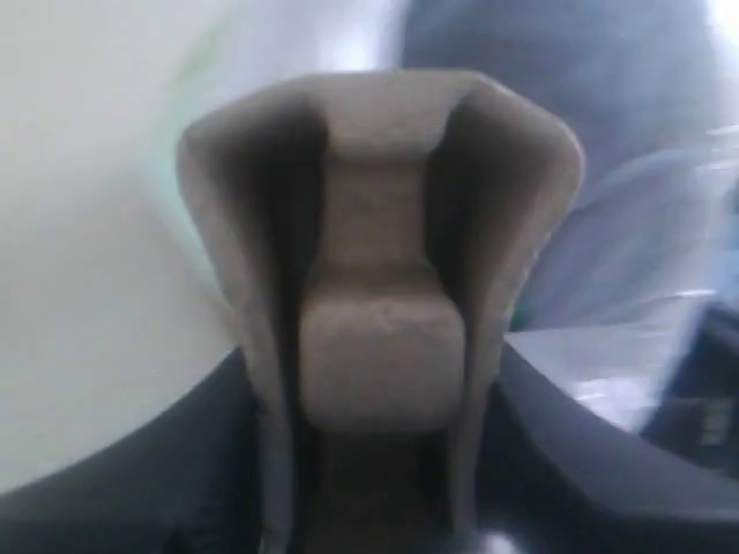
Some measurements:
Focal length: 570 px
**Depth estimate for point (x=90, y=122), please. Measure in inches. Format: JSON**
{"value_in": 14.2}

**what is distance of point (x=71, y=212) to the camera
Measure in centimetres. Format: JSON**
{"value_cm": 34.9}

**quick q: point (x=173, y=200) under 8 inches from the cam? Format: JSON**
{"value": false}

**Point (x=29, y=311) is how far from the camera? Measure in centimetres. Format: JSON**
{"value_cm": 33.0}

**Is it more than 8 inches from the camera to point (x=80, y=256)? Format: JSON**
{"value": true}

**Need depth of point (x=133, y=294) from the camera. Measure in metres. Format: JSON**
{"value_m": 0.359}

